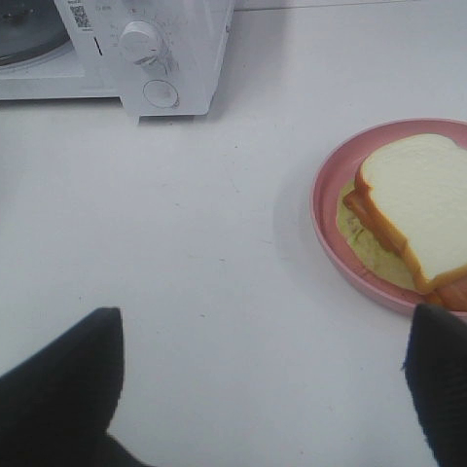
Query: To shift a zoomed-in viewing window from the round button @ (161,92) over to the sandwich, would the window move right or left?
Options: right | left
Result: right
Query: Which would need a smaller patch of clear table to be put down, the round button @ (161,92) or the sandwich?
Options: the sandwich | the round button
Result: the round button
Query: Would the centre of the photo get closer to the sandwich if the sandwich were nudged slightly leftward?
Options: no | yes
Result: yes
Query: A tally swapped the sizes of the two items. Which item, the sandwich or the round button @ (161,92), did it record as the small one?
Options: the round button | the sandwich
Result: the sandwich
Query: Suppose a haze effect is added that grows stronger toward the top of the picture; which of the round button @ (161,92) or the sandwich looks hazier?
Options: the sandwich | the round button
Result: the round button
